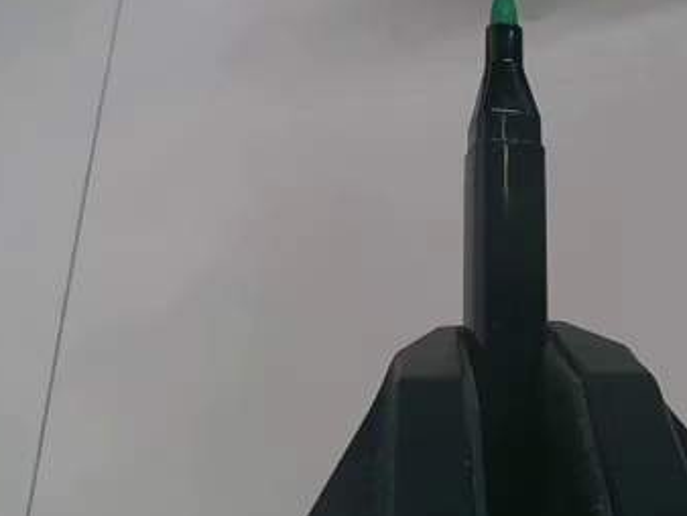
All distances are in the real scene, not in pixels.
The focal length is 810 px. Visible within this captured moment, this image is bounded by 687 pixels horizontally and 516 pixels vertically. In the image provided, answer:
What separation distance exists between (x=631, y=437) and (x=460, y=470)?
1.5 cm

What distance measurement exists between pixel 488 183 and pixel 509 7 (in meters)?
0.048

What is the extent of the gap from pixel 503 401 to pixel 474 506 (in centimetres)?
2.6

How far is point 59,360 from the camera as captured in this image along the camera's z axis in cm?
27.0

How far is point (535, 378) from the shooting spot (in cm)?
8.7

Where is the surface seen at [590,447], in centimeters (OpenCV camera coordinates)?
(2.1, 1.7, 6.7)

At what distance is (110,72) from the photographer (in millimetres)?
340

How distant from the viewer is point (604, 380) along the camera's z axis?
73mm

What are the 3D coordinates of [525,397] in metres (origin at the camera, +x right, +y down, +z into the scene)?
(0.020, 0.015, 0.087)

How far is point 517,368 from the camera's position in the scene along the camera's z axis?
0.289 feet

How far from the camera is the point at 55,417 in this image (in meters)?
0.258

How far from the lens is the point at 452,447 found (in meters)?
0.068

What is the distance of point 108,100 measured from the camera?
0.331m

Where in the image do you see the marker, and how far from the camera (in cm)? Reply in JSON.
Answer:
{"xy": [505, 234], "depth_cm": 9.4}
